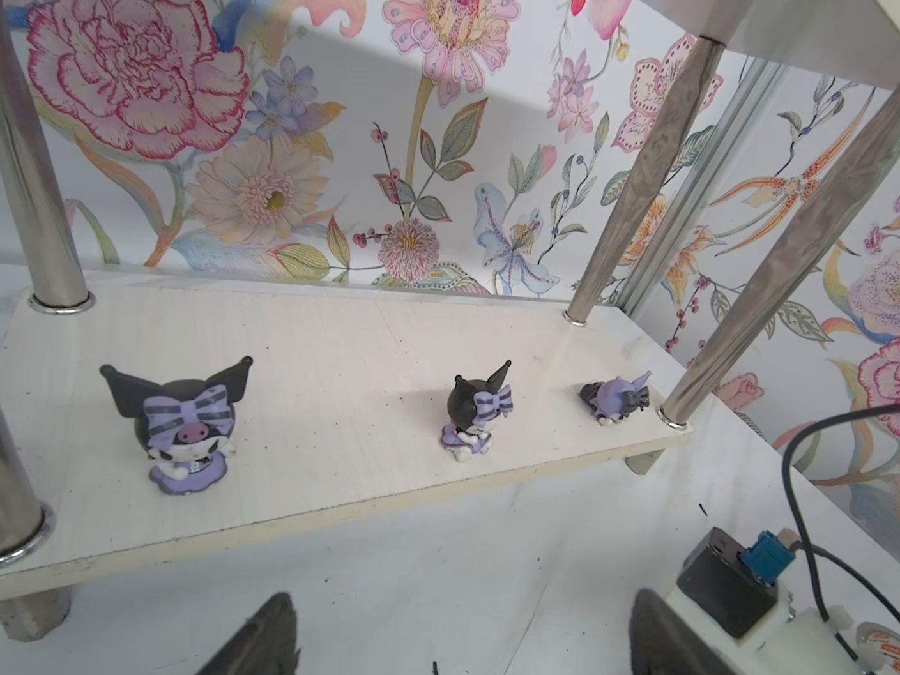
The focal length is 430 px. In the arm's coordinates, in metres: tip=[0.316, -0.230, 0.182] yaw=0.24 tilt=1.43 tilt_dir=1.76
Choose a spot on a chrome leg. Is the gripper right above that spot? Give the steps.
Chrome leg: pixel (788, 259)
Going straight down, the gripper lands: below the image
Gap right in the image ≈ 0.245 m
Gap up in the image ≈ 0.262 m
Image right, in the arm's axes = (cos(yaw), sin(yaw)) = (cos(0.24), sin(0.24)) = (0.971, 0.238)
Image up, in the arm's axes = (-sin(yaw), cos(yaw)) = (-0.238, 0.971)
Move = gap right · image right + gap up · image up = 0.245 · (0.971, 0.238) + 0.262 · (-0.238, 0.971) = (0.176, 0.313) m
Target = tip + move = (0.316, -0.230) + (0.176, 0.313) = (0.492, 0.083) m
Distance to move = √(0.176² + 0.313²) = 0.359 m
Lined up (within 0.02 m)? 0.359 ≥ 0.02, so no
